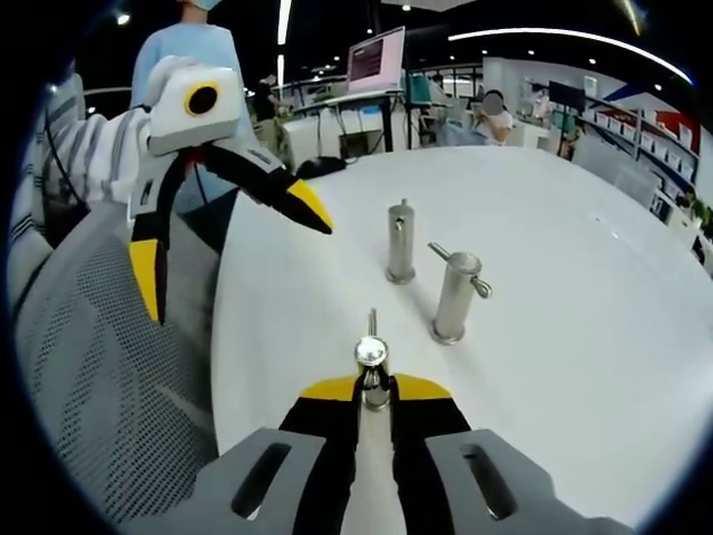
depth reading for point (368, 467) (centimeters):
9.6
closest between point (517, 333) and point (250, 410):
point (250, 410)
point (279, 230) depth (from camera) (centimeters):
29.6
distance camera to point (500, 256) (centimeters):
21.8
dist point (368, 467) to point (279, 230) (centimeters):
28.4
